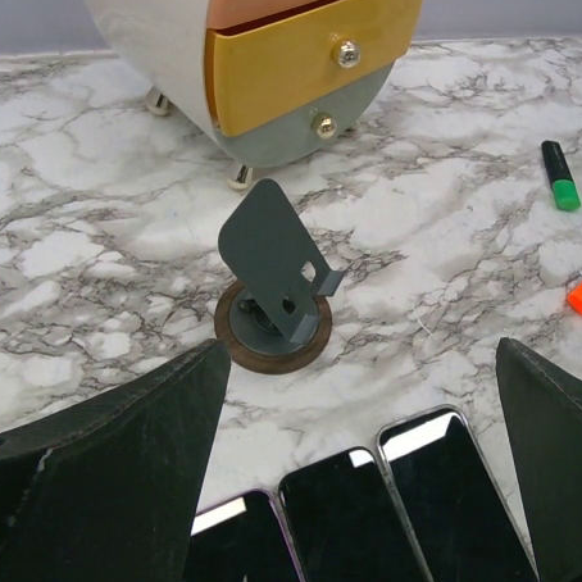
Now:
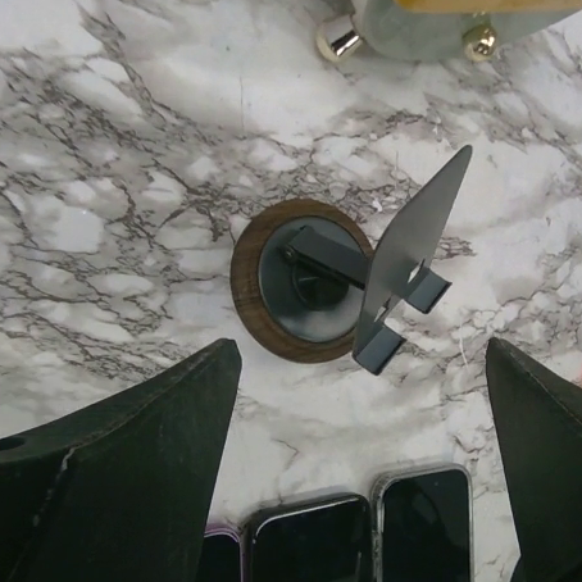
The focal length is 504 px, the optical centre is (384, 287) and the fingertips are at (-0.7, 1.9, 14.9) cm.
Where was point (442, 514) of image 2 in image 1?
[445, 446]
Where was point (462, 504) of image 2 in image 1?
[465, 438]
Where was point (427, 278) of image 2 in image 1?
[329, 276]
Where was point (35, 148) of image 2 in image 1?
[82, 311]
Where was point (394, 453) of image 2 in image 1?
[386, 414]
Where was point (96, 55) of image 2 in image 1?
[102, 252]
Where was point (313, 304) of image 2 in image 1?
[277, 331]
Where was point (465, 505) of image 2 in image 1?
[469, 439]
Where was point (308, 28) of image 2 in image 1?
[222, 179]
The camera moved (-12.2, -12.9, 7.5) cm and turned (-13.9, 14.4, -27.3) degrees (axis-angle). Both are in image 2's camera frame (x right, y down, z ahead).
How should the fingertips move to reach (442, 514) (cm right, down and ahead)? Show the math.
Match in image 1: (445, 446)
Lens distortion: small
Without the rotation = (445, 446) rotated by (13.9, -14.4, 27.3) degrees = (272, 304)
Disparity in y = 304 - 514 = -210 px
Pixels from centre = 304 - 287 = 17 px
Depth = (focal length * move down - pixels from centre * move ahead) / disparity = (504 * (-12.9) - 17 * 7.5) / (-210) = (-6501.6 - 127.5) / (-210) = -6629.1 / (-210) = 31.6 cm
Right of the camera: about 3.7 cm
Down from the camera: about 14.4 cm
Offset = (right, down, depth) - fingertips = (3.7, 14.4, 31.6) - (-0.7, 1.9, 14.9) = (4.4, 12.5, 16.7) cm
Between the fingers? no
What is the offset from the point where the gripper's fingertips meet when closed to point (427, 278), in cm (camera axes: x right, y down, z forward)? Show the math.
Match in image 1: (329, 276)
Lens distortion: small
Without the rotation = (329, 276) rotated by (13.9, -14.4, 27.3) degrees = (237, 91)
Disparity in x = 237 - 427 = -190 px
Pixels from centre = 237 - 384 = -147 px
Depth = (focal length * move right - pixels from centre * move ahead) / disparity = (504 * (-12.2) - (-147) * 7.5) / (-190) = (-6148.8 - (-1102.5)) / (-190) = -5046.3 / (-190) = 26.6 cm
Right of the camera = (x - centre x) * depth / focal length = (427 - 384) * 26.6 / 504 = 2.3 cm
Down from the camera = (y - centre y) * depth / focal length = (278 - 287) * 26.6 / 504 = -0.5 cm
Offset = (right, down, depth) - fingertips = (2.3, -0.5, 26.6) - (-0.7, 1.9, 14.9) = (3.0, -2.4, 11.7) cm
Between the fingers? no
